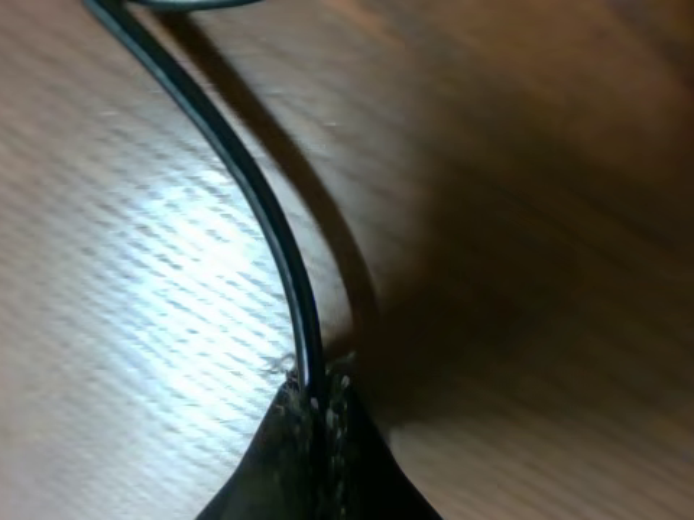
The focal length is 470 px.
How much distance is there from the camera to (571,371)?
0.088 m

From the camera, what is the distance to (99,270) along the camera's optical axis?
94 mm

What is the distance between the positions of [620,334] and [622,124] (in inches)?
1.40

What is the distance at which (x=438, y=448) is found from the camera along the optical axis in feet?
0.322

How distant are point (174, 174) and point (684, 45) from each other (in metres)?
0.082

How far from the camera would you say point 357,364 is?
93 mm

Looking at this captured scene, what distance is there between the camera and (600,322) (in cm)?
8.4

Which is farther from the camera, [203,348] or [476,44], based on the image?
[203,348]

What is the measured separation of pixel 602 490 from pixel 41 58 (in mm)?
135

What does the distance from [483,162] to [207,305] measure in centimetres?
5.8

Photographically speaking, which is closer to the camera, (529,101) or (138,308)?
(529,101)

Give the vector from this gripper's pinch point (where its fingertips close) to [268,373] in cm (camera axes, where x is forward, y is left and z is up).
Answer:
(0.2, 0.8, 1.1)

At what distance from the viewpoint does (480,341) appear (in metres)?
0.088

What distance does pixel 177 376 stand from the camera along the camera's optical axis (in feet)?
0.330

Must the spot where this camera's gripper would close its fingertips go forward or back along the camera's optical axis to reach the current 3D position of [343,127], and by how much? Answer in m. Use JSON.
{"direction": "back", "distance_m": 0.017}

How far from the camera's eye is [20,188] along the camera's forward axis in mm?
90

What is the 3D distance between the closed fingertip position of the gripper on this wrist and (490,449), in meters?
0.037

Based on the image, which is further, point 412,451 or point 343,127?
point 412,451

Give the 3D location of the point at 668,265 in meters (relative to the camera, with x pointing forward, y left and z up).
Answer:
(0.079, -0.051, -0.001)

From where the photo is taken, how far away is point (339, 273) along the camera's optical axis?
3.44 inches

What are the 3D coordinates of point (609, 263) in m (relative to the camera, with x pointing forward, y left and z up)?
(0.081, -0.043, -0.001)

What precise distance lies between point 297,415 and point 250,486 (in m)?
0.023

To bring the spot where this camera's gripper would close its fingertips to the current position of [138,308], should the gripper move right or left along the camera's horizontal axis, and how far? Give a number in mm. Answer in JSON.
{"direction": "left", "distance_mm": 36}

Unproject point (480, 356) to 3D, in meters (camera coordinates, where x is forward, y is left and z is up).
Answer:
(0.089, -0.025, -0.018)

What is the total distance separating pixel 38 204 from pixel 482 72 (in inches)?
3.42
